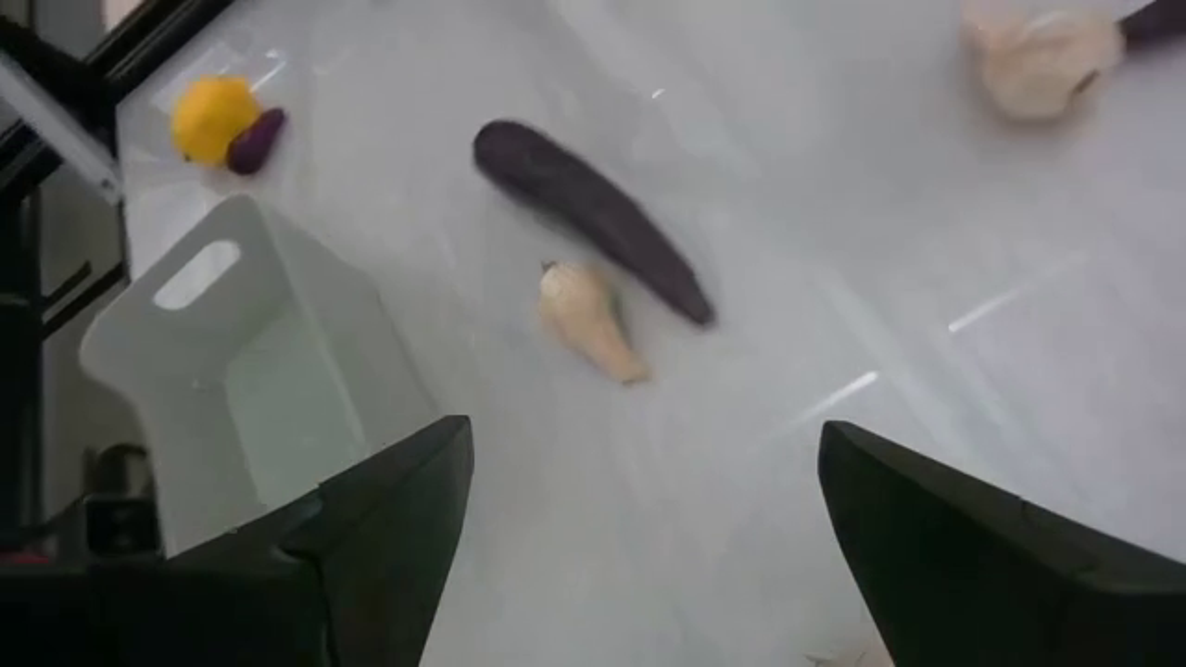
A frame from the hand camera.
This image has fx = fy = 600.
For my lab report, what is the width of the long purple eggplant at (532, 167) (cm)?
about 2.8 cm
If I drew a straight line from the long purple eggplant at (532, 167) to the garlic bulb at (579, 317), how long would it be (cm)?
about 8.5 cm
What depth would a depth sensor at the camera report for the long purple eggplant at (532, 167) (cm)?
about 30.7 cm
